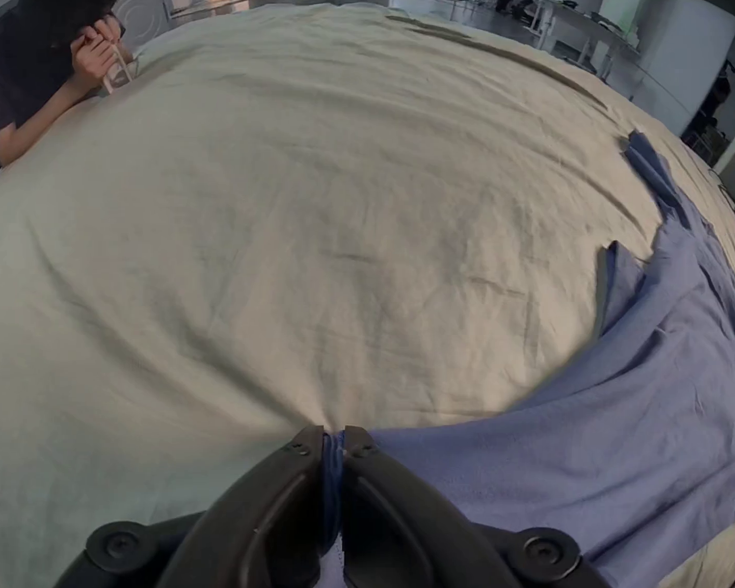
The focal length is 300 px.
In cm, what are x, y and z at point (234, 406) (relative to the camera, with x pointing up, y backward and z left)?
(-4.6, -10.5, 5.3)

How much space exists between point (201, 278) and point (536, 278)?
0.581ft

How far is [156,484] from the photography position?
0.08 meters

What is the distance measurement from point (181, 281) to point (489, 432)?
161 millimetres

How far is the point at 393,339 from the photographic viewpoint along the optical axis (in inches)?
4.91

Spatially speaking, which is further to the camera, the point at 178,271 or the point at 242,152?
the point at 242,152

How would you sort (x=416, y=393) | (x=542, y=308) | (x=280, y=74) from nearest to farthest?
(x=416, y=393)
(x=542, y=308)
(x=280, y=74)

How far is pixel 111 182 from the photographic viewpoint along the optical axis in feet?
0.53

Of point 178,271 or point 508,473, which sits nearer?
point 508,473

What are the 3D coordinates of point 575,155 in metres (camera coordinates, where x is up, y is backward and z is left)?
(0.135, -0.224, -0.206)

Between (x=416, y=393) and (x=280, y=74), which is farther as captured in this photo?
(x=280, y=74)

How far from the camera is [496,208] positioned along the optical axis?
0.554 ft

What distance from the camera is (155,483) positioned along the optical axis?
0.276ft

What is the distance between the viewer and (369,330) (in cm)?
12.6

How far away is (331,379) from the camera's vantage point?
0.376 ft

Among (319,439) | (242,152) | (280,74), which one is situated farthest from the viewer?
(280,74)

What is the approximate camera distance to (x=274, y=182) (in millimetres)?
163

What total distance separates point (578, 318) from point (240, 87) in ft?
1.11

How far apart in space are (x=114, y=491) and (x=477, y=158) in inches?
11.42

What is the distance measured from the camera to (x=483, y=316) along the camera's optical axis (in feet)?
0.44

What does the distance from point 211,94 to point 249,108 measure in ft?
0.23

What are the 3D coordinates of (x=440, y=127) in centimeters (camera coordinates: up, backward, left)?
(13.2, -20.7, -6.0)

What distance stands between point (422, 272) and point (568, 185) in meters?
0.17
